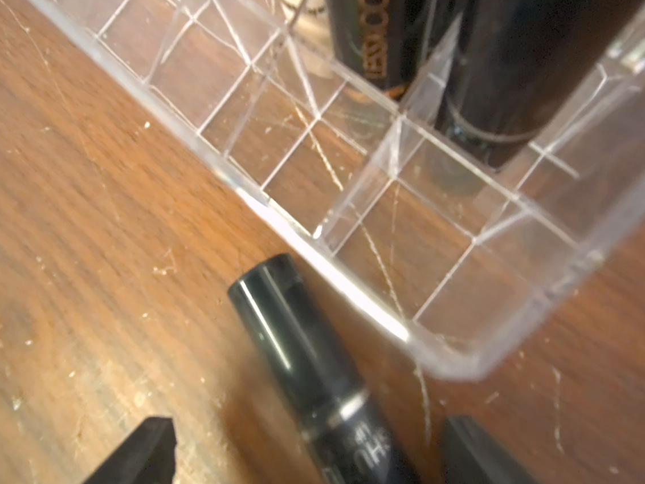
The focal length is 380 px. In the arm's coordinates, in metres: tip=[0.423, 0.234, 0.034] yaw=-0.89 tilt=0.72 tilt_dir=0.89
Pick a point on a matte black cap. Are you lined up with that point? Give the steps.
Matte black cap: pixel (307, 358)
Spot straight below the gripper: (291, 434)
Offset right in the picture ≈ 0.004 m
Offset up in the picture ≈ 0.017 m
Picture right, in the arm's axes = (cos(yaw), sin(yaw)) = (cos(-0.89), sin(-0.89)) = (0.629, -0.777)
Picture up, in the arm's axes = (-sin(yaw), cos(yaw)) = (0.777, 0.629)
Move = offset right × picture right + offset up × picture up = 0.004 × (0.629, -0.777) + 0.017 × (0.777, 0.629) = (0.016, 0.008) m
Goal = tip + move = (0.423, 0.234) + (0.016, 0.008) = (0.439, 0.242) m
Length of the move = √(0.016² + 0.008²) = 0.018 m
Lined up (within 0.02 m)? 0.018 < 0.02, so yes
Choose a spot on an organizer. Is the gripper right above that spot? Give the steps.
Organizer: pixel (452, 247)
Spot straight below the gripper: (291, 434)
Offset right in the picture ≈ 0.044 m
Offset up in the picture ≈ 0.046 m
Picture right, in the arm's axes = (cos(yaw), sin(yaw)) = (cos(-0.89), sin(-0.89)) = (0.629, -0.777)
Picture up, in the arm's axes = (-sin(yaw), cos(yaw)) = (0.777, 0.629)
Move = offset right × picture right + offset up × picture up = 0.044 × (0.629, -0.777) + 0.046 × (0.777, 0.629) = (0.063, -0.005) m
Goal = tip + move = (0.423, 0.234) + (0.063, -0.005) = (0.486, 0.229) m
Length of the move = √(0.063² + (-0.005)²) = 0.063 m
Lined up (within 0.02 m)? 0.063 ≥ 0.02, so no
